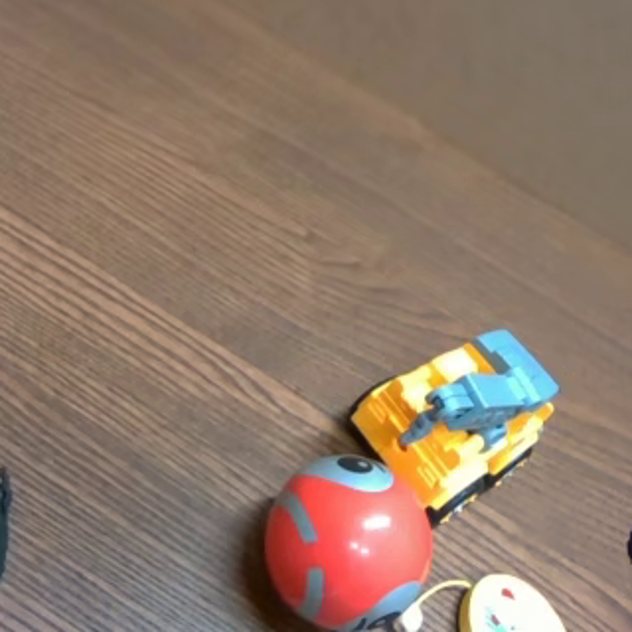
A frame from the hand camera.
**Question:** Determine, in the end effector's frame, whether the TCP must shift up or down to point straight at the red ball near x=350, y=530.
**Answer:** down

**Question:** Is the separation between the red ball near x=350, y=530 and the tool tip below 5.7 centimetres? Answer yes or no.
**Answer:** no

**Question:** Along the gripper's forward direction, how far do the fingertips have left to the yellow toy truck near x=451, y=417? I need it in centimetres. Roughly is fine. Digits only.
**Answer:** 11

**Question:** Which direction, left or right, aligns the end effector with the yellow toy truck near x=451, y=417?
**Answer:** right

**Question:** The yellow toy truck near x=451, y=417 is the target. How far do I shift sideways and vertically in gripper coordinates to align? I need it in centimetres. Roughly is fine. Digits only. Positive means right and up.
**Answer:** (4, -7)

